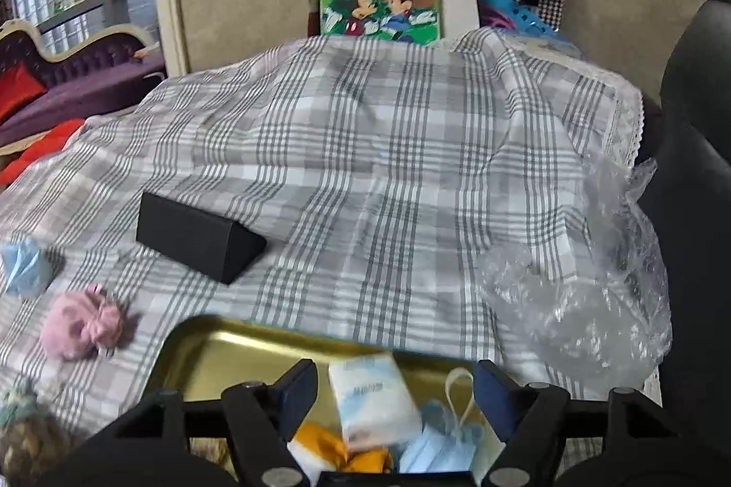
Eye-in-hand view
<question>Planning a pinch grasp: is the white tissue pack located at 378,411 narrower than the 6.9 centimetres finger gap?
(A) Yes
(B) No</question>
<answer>A</answer>
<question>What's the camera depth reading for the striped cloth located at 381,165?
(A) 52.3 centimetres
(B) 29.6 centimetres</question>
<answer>A</answer>
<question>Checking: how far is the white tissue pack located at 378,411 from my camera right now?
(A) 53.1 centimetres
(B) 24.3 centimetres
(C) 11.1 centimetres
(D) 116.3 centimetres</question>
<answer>B</answer>
